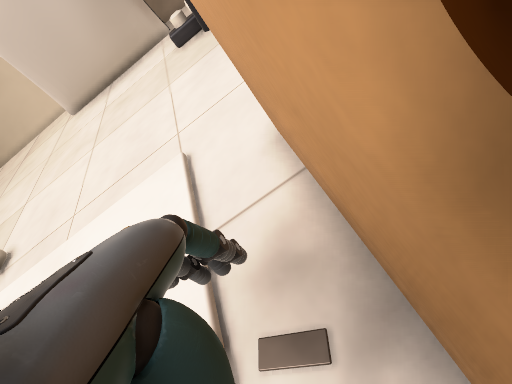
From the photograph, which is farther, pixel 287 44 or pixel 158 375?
pixel 158 375

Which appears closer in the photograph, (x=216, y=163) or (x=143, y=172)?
(x=216, y=163)

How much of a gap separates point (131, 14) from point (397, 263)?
1.361 m

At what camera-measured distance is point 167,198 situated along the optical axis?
420 millimetres

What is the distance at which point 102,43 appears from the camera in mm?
1128

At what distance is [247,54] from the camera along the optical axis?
0.378ft

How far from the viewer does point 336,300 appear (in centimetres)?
22.2

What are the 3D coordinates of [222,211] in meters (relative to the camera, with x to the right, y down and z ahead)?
(-0.043, 0.025, 0.358)

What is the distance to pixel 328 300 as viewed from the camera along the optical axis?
22.5 cm

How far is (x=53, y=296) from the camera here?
77 millimetres

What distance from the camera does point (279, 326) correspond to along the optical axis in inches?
9.24

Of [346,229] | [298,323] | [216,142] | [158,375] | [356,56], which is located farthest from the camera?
[216,142]

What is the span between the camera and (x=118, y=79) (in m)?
1.259

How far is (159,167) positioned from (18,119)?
1537mm

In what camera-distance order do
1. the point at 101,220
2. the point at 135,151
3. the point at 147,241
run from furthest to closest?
the point at 135,151
the point at 101,220
the point at 147,241

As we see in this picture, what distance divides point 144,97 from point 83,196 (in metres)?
0.368

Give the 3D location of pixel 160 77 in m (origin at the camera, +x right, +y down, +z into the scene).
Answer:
(-0.303, -0.363, 0.893)

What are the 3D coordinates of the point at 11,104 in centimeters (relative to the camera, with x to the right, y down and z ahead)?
(-128.5, -46.0, 147.9)

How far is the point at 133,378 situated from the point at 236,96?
500 millimetres

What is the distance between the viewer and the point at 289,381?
20.7 centimetres

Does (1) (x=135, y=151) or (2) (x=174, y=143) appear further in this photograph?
(1) (x=135, y=151)

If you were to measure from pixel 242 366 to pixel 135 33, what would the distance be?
132.0 cm

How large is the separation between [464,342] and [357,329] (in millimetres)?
134
